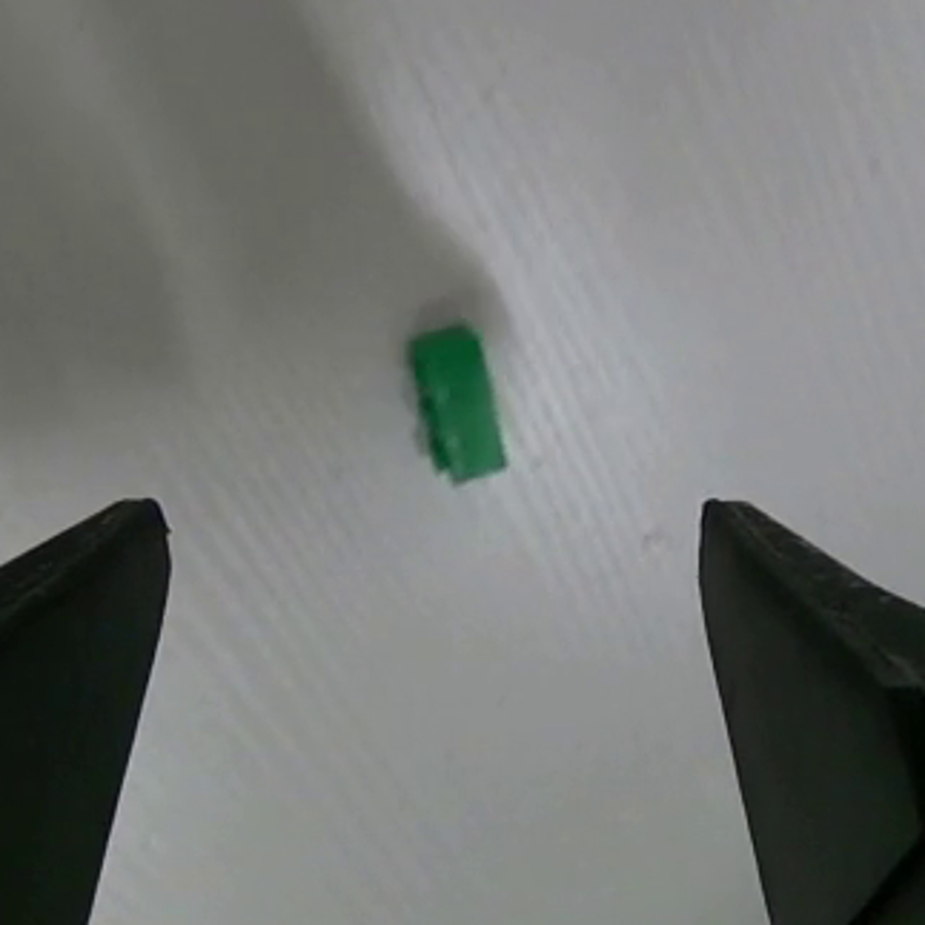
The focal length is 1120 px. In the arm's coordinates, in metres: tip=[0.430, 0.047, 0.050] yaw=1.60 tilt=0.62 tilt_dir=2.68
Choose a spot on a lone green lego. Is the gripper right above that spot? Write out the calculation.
Lone green lego: at (456, 405)
Going straight down, the gripper lands at: (362, 430)
Error right in the image ≈ 0.014 m
Error up in the image ≈ 0.006 m
Image right, in the arm's axes = (cos(yaw), sin(yaw)) = (cos(1.60), sin(1.60)) = (-0.029, 1.000)
Image up, in the arm's axes = (-sin(yaw), cos(yaw)) = (-1.000, -0.029)
Move = error right × image right + error up × image up = 0.014 × (-0.029, 1.000) + 0.006 × (-1.000, -0.029) = (-0.006, 0.014) m
Target = tip + move = (0.430, 0.047) + (-0.006, 0.014) = (0.424, 0.061) m
Length of the move = √((-0.006)² + 0.014²) = 0.015 m
Lined up (within 0.02 m)? 0.015 < 0.02, so yes
